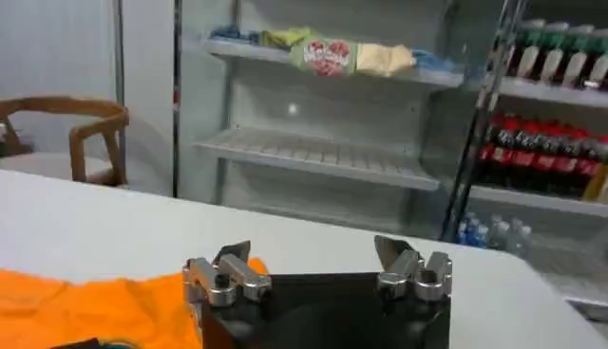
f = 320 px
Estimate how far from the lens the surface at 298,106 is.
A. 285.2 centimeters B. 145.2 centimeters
B. 145.2 centimeters

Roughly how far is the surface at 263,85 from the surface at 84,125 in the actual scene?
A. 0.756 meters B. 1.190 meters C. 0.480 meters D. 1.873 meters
A. 0.756 meters

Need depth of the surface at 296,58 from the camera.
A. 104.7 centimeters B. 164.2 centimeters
A. 104.7 centimeters

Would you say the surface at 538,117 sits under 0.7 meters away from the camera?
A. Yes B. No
B. No

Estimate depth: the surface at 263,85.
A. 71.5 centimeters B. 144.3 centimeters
B. 144.3 centimeters

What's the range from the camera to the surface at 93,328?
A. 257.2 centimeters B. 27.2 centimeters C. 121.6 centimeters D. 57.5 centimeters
B. 27.2 centimeters

